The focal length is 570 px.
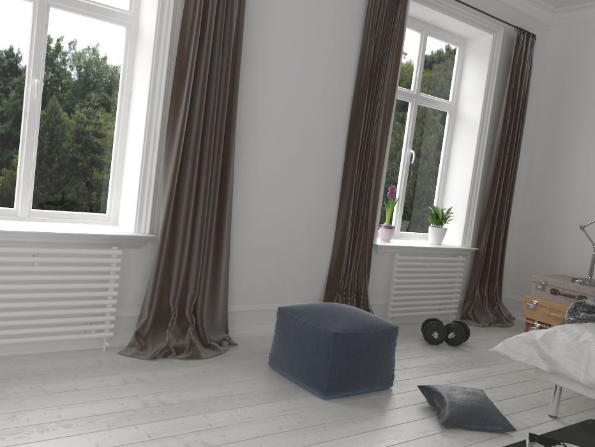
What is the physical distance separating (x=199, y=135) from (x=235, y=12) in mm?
786

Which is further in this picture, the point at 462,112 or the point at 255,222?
the point at 462,112

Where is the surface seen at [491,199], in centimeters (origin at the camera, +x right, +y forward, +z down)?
(178, 523, -22)

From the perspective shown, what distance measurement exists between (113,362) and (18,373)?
0.49 meters

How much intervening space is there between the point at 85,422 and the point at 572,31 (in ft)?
17.5

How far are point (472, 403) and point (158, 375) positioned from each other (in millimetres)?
1620

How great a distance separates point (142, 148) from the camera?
3324 mm

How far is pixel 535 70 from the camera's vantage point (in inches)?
218

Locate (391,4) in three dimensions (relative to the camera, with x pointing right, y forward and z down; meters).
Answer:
(0.69, 4.17, -1.61)

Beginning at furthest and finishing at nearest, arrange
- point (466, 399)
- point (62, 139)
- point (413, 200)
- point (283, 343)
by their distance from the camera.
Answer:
point (413, 200)
point (62, 139)
point (283, 343)
point (466, 399)

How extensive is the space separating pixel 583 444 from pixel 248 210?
7.75ft

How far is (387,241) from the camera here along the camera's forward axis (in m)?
4.82

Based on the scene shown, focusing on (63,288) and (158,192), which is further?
(158,192)

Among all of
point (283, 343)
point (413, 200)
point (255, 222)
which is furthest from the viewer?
point (413, 200)

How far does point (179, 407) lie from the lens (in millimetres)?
2631

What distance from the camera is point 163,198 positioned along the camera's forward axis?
10.8 feet

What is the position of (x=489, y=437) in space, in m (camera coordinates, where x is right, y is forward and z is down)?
(0.93, 2.77, 1.03)

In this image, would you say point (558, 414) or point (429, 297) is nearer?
point (558, 414)

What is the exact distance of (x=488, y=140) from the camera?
525 cm

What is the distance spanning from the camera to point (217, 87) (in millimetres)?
3345

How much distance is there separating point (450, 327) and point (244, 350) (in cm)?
168

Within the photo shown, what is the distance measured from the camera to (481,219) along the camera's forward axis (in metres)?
5.25

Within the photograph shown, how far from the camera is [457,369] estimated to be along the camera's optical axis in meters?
3.77
